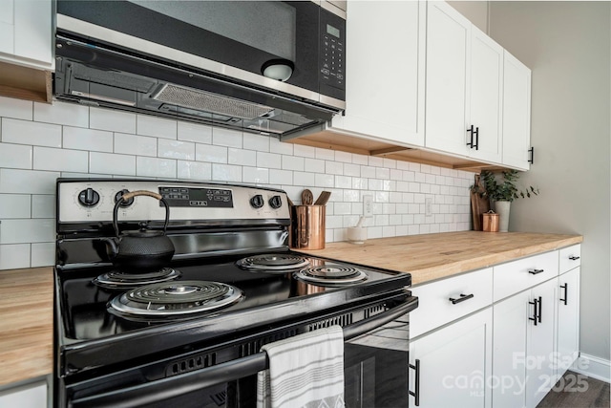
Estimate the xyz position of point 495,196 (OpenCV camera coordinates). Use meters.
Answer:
(1.54, -0.06, 2.66)

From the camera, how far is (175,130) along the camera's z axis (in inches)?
48.2

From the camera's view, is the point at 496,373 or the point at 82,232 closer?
the point at 82,232

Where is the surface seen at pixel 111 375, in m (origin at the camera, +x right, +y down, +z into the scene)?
(-0.29, 0.25, 0.48)

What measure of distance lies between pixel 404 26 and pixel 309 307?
4.57 feet

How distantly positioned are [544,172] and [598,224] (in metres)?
0.49

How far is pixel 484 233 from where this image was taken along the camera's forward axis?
240 centimetres

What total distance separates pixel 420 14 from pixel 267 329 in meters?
1.63

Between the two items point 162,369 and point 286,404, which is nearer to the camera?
point 162,369

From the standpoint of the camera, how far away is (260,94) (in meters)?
1.05

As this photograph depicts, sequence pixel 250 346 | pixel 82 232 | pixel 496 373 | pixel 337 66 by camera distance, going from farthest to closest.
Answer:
pixel 496 373
pixel 337 66
pixel 82 232
pixel 250 346

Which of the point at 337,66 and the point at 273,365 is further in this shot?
the point at 337,66

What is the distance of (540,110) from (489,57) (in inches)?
30.7

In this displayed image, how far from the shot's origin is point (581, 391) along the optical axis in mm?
2090

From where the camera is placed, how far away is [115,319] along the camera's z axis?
1.86 feet

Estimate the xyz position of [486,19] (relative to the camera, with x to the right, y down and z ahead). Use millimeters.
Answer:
(1568, -1597, 2848)

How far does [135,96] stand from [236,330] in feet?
2.66

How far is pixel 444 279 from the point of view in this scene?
44.9 inches

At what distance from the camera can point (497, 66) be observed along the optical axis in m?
2.20

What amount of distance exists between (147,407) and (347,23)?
1.36 metres

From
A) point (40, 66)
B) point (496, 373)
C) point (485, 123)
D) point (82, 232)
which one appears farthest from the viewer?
point (485, 123)

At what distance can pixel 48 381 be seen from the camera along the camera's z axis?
48 centimetres

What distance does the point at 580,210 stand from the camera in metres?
2.32
